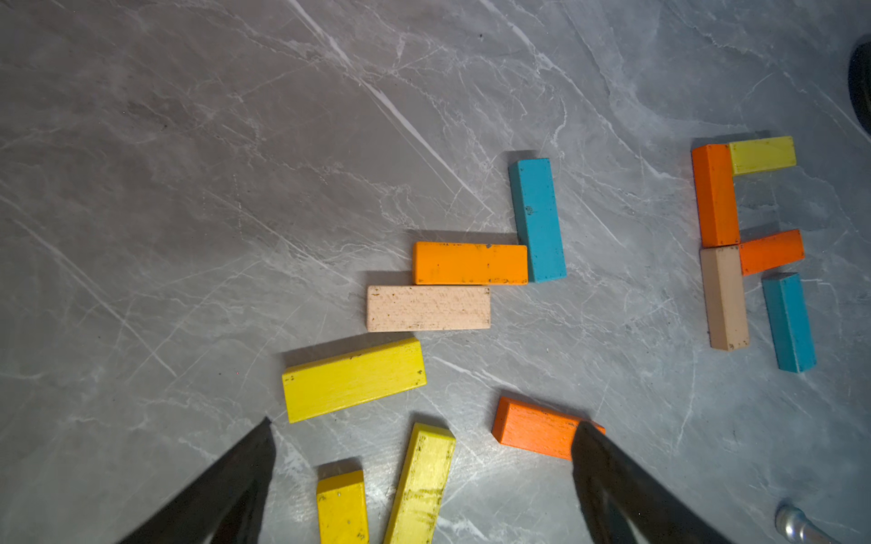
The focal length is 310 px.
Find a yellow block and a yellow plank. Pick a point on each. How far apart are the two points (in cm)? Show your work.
Yellow block: at (346, 380), depth ~ 19.4 cm
Yellow plank: at (343, 520), depth ~ 19.0 cm
Offset in the image plane ~ 8.0 cm
Depth offset = 19.4 - 19.0 = 0.4 cm
Total distance = sqrt(offset in the image plane**2 + depth offset**2) = sqrt(8.0**2 + 0.4**2) = 8.0 cm
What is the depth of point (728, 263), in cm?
28.0
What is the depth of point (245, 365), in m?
0.19
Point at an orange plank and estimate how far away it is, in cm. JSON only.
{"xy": [530, 427], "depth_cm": 22.4}
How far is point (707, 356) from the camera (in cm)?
28.7
